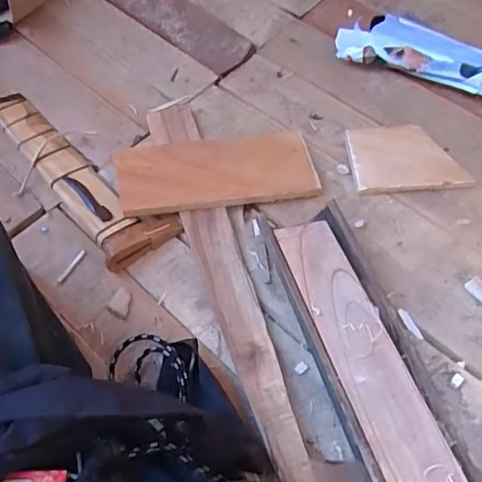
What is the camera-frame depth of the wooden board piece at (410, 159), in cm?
66.7
